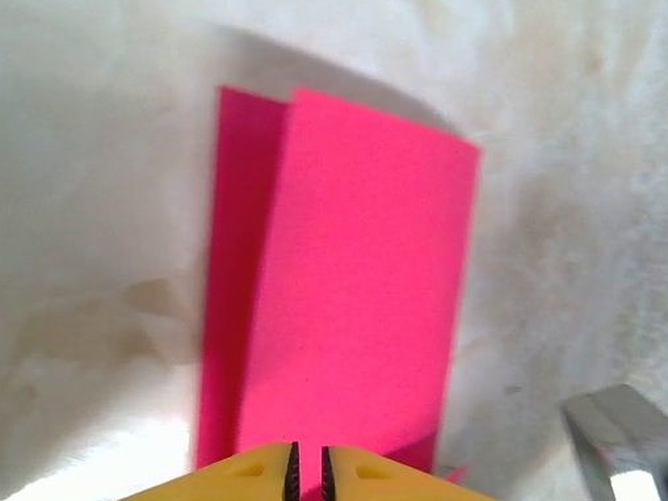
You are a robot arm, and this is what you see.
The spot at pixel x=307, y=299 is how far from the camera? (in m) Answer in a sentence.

The depth of the spot at pixel x=307, y=299 is 0.129 m.

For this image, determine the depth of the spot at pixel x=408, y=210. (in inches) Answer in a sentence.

The camera sees the spot at pixel x=408, y=210 at a depth of 5.9 in.

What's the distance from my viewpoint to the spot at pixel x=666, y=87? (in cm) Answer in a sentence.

The distance from the camera to the spot at pixel x=666, y=87 is 32.9 cm.

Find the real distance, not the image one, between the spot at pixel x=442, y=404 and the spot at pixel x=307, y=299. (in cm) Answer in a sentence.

As the crow flies, the spot at pixel x=442, y=404 to the spot at pixel x=307, y=299 is 8.1 cm.

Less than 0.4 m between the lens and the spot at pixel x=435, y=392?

Yes.

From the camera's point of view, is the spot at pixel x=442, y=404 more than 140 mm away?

Yes.

